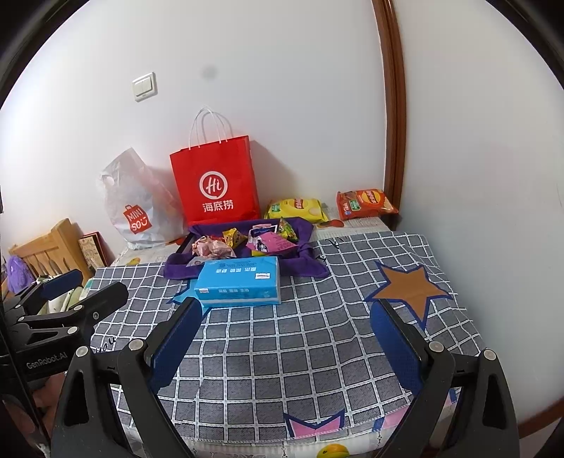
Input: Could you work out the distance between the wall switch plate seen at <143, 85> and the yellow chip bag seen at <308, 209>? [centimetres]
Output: 69.5
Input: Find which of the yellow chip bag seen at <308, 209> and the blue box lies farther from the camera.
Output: yellow chip bag
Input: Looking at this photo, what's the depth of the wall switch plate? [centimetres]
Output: 44.8
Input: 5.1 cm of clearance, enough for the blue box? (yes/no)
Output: No
